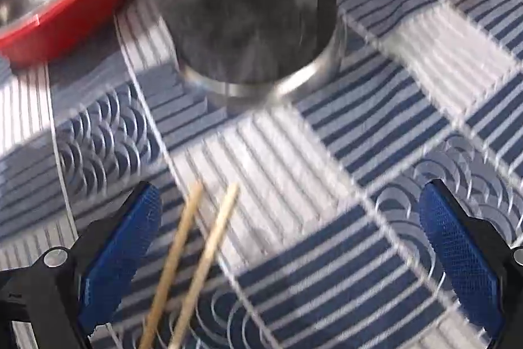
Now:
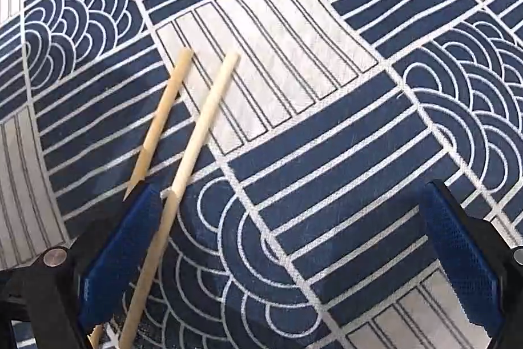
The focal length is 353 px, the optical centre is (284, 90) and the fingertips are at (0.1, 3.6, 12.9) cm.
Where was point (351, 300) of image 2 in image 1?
out of view
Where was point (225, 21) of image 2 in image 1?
[229, 155]
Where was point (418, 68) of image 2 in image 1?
[389, 195]
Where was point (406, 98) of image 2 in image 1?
[377, 224]
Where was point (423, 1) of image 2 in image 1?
[400, 128]
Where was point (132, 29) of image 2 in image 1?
[151, 155]
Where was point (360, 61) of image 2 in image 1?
[340, 191]
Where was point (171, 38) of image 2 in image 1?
[184, 167]
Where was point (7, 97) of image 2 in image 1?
[47, 201]
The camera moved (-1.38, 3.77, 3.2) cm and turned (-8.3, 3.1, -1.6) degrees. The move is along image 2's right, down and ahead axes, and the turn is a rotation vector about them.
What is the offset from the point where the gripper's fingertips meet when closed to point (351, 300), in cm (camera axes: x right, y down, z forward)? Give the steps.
Same point in image 1: out of view, so can't triangulate
Depth ≈ 10.2 cm
Right of the camera ≈ 2.3 cm
Down from the camera ≈ 7.1 cm
Offset = (right, down, depth) − fingertips = (2.3, 7.1, 10.2) − (0.1, 3.6, 12.9) = (2.2, 3.5, -2.7) cm
Would closing now pinch that exact spot? no
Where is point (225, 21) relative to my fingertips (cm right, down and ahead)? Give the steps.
Same point in image 1: (229, 155)
Lens distortion: small
With the camera's turn undone = (229, 155) rotated by (8.3, -3.1, 1.6) degrees = (209, 102)
Disparity in y = 102 − 21 = 81 px
Pixels from centre = 102 − 90 = 12 px
Depth = (focal length × move down − pixels from centre × move ahead) ÷ disparity = (353 × 3.77 − 12 × 3.2) ÷ 81 = (1330.81 − 38.4) ÷ 81 = 1292.41 ÷ 81 = 16.0 cm
Right of the camera = (x − centre x) × depth ÷ focal length = (225 − 284) × 16.0 ÷ 353 = -2.7 cm
Down from the camera = (y − centre y) × depth ÷ focal length = (21 − 90) × 16.0 ÷ 353 = -3.1 cm
Offset = (right, down, depth) − fingertips = (-2.7, -3.1, 16.0) − (0.1, 3.6, 12.9) = (-2.8, -6.7, 3.1) cm
Would closing now pinch that exact spot? no
